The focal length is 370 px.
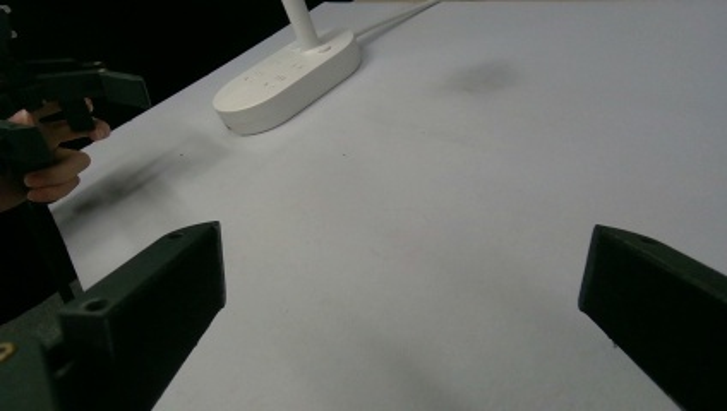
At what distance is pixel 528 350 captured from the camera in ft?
0.53

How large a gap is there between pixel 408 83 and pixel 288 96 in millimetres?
118

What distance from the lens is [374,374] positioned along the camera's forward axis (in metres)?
0.17

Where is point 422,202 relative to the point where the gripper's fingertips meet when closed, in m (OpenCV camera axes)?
(0.030, -0.008, 0.129)

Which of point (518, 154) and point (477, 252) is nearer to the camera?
point (477, 252)

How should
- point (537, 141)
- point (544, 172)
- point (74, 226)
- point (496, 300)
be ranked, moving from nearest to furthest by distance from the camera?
point (496, 300)
point (544, 172)
point (537, 141)
point (74, 226)

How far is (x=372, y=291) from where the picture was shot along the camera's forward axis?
0.21m

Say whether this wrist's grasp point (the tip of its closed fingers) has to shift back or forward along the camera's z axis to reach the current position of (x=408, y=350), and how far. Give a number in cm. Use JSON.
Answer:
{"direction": "forward", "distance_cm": 6.4}

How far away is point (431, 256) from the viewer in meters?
0.21

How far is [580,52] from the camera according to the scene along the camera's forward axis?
0.31 meters

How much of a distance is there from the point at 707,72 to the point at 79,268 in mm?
487

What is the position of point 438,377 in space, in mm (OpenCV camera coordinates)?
(33, 76, 164)

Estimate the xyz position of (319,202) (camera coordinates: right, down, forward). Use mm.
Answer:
(-31, -2, 272)

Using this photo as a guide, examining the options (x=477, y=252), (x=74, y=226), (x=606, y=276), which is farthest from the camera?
(x=74, y=226)

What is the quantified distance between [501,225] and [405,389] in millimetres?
103

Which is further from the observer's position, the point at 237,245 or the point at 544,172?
the point at 237,245

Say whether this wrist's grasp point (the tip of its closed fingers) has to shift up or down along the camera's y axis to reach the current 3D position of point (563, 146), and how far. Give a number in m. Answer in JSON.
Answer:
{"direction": "up", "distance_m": 0.044}

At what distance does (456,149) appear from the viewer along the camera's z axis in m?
0.27

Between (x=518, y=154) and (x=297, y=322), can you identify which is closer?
(x=297, y=322)

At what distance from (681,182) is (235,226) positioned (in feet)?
0.92

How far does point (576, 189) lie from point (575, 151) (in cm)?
3.4

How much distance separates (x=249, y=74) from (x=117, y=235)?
216 mm

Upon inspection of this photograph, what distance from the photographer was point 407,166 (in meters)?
0.27

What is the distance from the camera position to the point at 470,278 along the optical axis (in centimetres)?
19.3

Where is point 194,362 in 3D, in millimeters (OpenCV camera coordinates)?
(-94, 88, 207)

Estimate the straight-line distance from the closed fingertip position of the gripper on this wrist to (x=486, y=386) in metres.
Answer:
0.09

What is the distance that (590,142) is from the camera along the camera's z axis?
234 mm
